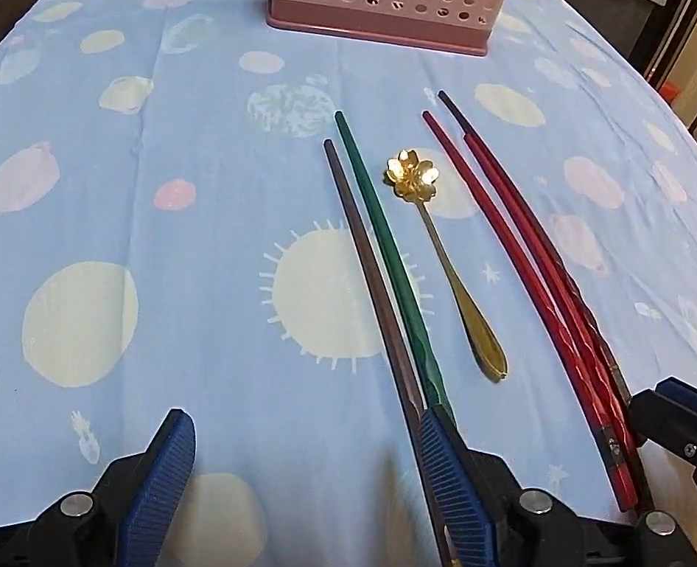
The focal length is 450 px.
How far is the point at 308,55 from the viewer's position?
0.926 feet

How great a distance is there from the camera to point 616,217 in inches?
9.91

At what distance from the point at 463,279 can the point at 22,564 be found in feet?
0.62

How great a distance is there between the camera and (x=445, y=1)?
0.29 metres

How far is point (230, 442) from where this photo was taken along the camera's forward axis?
5.58 inches

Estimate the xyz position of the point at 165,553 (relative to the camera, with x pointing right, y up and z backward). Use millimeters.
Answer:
(-56, -86, -117)

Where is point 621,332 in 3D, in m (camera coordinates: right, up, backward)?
(0.142, -0.024, -0.202)

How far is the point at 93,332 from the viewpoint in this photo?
0.497ft

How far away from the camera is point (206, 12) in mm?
302

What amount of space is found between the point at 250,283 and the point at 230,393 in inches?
1.82

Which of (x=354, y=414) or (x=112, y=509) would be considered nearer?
(x=112, y=509)

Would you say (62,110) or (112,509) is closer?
(112,509)

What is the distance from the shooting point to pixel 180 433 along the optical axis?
107 millimetres

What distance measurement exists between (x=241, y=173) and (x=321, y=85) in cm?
9.4

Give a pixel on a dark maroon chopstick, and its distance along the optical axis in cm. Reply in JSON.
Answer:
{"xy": [568, 287], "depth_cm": 20.8}

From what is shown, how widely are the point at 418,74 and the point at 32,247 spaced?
26.5 centimetres

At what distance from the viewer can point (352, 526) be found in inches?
5.27

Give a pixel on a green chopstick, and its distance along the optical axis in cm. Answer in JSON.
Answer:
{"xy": [380, 228], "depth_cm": 20.4}

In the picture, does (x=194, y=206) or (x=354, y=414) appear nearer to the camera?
(x=354, y=414)

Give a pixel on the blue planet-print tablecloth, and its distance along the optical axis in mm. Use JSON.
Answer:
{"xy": [7, 273], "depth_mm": 156}

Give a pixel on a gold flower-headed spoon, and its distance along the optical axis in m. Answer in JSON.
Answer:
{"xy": [450, 265], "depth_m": 0.202}

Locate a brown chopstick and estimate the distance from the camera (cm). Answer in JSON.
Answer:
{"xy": [376, 287], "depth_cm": 18.7}
